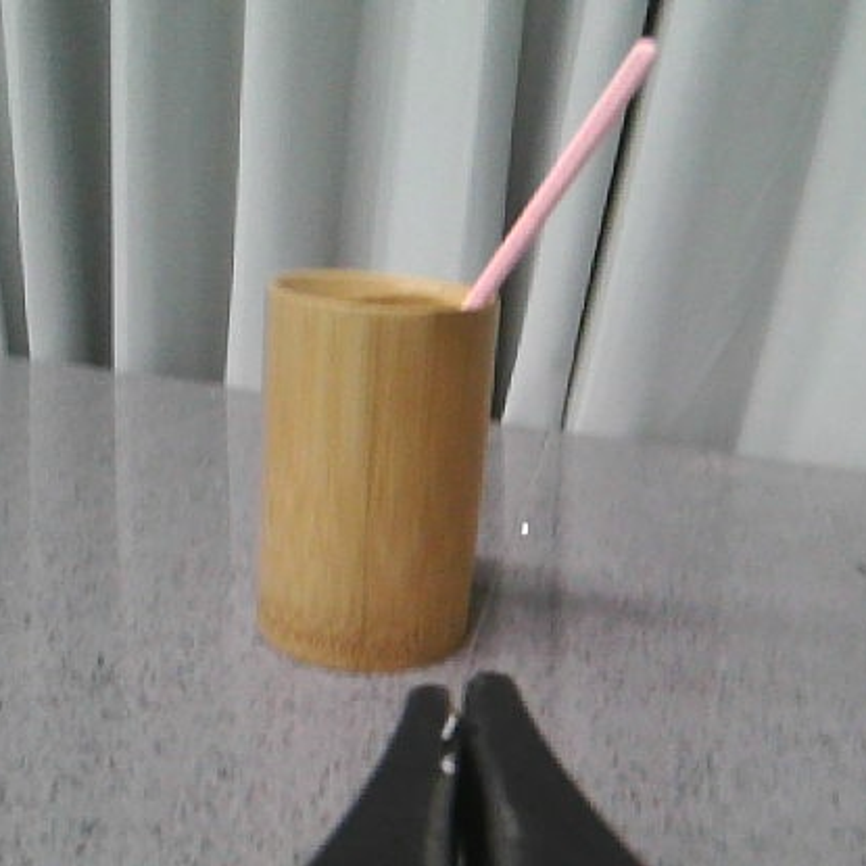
> Which side of the gripper, right or left, faces away from the pink chopstick located at (631, 74) in the camera image?
Left
> When the bamboo cylinder located at (380, 366) is spotted before the pink chopstick located at (631, 74) during a straight side-to-side glance across the photo, toward which side, left or right, is the glance moving?
Right
> If the photo is revealed on screen with an upward wipe, which of the pink chopstick located at (631, 74) or the bamboo cylinder located at (380, 366) shows up first?
The bamboo cylinder
